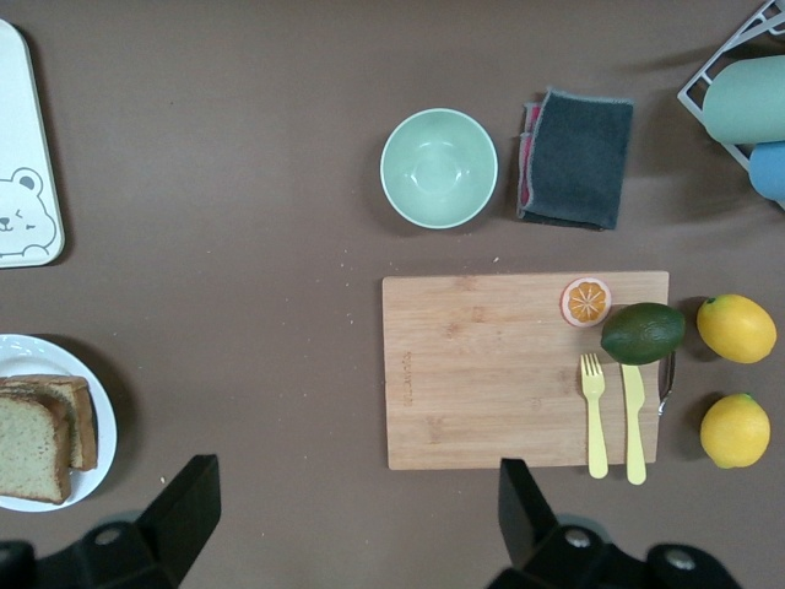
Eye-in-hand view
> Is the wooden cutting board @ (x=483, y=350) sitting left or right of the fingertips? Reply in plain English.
With the gripper as reference, the wooden cutting board @ (x=483, y=350) sits to the right.
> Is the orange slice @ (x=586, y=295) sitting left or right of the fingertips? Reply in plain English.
With the gripper as reference, the orange slice @ (x=586, y=295) sits to the right.
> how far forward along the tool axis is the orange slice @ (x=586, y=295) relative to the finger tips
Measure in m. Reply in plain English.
The approach depth from the fingertips to the orange slice @ (x=586, y=295) is about 0.378 meters.
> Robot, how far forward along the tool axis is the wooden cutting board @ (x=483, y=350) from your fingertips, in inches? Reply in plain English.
Moving straight along its axis, the tool tip reaches the level of the wooden cutting board @ (x=483, y=350) after 15.3 inches.
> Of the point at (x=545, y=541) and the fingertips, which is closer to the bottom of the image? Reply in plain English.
The point at (x=545, y=541) is closer to the bottom edge than the fingertips.
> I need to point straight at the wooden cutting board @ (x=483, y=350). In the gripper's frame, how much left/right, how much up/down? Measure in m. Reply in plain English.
To center the wooden cutting board @ (x=483, y=350) on the tool axis, the gripper moves 0.118 meters to the right and 0.049 meters down.
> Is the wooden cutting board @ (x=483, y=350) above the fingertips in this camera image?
Yes.
